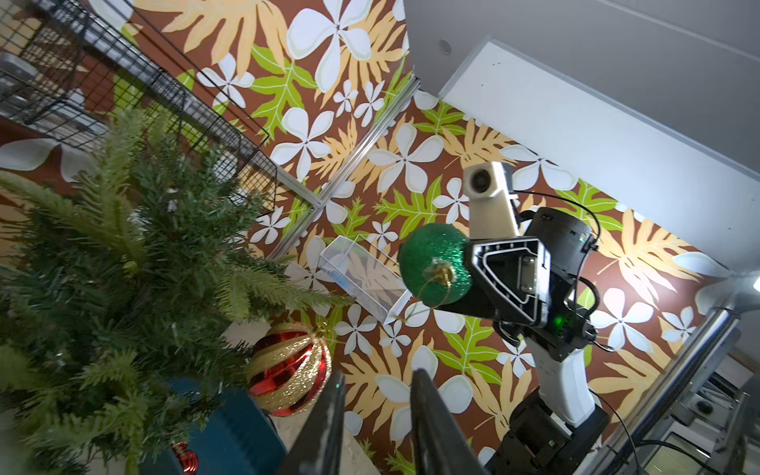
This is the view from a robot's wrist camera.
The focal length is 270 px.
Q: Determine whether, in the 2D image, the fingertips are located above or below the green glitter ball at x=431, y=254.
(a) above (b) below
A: b
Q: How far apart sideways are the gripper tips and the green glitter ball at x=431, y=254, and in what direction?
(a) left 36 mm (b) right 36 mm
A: b
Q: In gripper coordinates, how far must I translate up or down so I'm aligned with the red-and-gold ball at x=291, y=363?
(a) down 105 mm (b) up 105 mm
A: a
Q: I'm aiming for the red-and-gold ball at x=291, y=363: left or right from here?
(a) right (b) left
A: b
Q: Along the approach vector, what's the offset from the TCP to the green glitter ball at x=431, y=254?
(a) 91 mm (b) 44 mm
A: a
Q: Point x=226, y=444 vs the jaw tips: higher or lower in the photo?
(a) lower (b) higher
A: a
